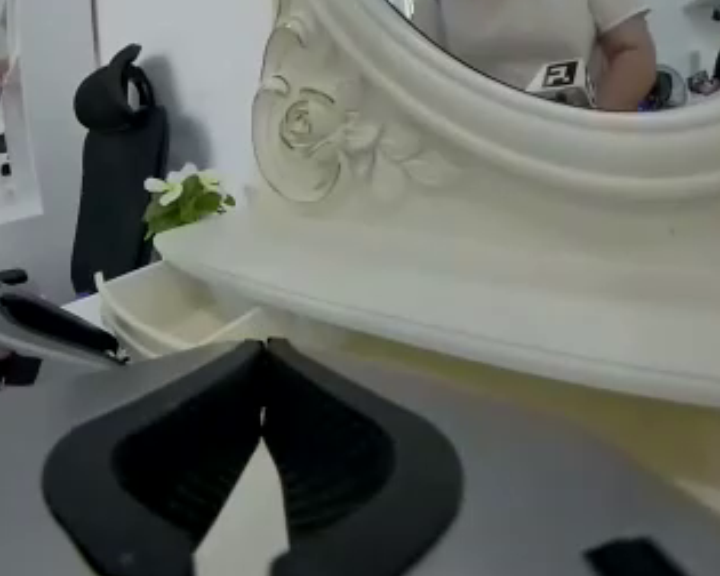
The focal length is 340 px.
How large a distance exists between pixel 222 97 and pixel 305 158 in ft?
1.02

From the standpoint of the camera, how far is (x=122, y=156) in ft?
1.79

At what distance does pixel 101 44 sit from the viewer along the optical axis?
2.101ft

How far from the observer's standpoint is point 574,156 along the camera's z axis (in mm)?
196

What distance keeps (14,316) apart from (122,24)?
2.846 ft

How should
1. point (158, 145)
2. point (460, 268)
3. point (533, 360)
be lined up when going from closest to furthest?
point (533, 360) → point (460, 268) → point (158, 145)

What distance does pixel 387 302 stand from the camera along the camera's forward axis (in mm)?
202

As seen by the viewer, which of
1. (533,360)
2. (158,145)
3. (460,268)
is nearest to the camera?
(533,360)

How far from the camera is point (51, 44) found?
56.4cm

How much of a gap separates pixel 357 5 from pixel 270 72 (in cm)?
12.4

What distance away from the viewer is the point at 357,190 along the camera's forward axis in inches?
11.87

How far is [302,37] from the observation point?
248mm

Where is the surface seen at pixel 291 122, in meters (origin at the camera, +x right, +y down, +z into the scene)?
(-0.059, -0.149, 0.284)

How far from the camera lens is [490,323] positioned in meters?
0.18

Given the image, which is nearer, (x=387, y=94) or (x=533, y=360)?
(x=533, y=360)

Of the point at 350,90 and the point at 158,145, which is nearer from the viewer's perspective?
the point at 350,90

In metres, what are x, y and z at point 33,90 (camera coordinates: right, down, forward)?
(-0.921, -0.502, 0.583)

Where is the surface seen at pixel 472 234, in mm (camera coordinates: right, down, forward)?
(87, -38, 270)

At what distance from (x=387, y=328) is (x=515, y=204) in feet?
0.44

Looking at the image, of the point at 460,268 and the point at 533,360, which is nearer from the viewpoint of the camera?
the point at 533,360

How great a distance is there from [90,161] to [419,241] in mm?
824

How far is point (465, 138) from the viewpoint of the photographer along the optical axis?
0.736 feet

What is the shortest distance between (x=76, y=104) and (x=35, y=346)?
0.77 m
